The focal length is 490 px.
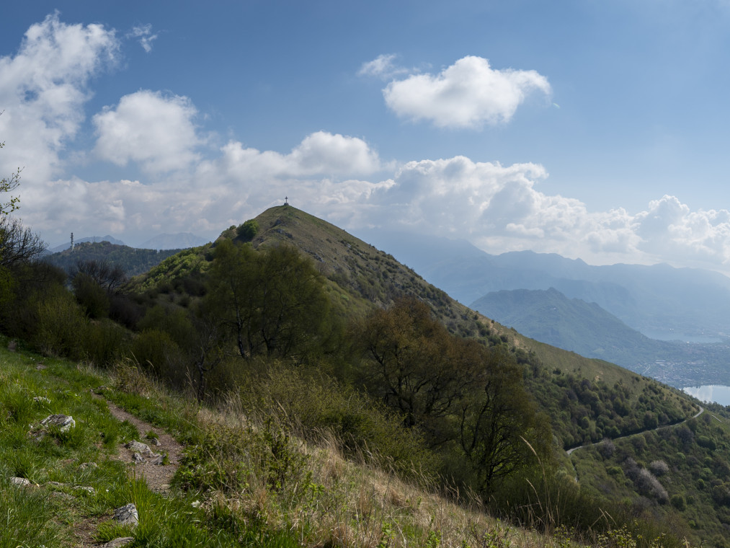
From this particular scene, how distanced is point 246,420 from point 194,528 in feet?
14.7

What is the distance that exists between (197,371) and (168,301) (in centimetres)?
2644

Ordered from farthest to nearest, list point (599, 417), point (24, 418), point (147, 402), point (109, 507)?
point (599, 417), point (147, 402), point (24, 418), point (109, 507)

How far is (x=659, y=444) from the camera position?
7823 cm

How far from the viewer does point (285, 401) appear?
1511cm

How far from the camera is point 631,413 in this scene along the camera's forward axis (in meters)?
84.9

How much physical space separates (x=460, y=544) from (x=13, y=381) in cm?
894

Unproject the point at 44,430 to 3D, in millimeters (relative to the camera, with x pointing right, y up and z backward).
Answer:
(-5094, -2498, -6930)

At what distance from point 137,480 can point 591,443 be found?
78.0m

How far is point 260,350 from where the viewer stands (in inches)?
1314

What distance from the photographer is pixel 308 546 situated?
4.40 m

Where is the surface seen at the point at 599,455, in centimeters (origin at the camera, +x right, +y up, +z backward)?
(2935, -2367, -7057)

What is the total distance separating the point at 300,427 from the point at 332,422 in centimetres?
696

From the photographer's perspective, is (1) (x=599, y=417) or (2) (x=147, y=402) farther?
(1) (x=599, y=417)

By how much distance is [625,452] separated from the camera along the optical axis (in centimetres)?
7227

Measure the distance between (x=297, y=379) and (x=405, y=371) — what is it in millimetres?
15883

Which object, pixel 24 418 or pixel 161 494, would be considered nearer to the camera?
pixel 161 494

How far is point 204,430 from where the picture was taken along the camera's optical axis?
8.63m

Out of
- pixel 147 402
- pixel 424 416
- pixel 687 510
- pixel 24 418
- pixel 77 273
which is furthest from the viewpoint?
pixel 687 510

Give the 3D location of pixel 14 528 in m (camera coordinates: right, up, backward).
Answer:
(-2.89, -2.11, -3.55)

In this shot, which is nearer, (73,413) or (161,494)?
(161,494)

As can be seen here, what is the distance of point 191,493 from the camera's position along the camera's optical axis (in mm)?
5580

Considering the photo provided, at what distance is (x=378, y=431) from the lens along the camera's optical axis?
63.7 feet
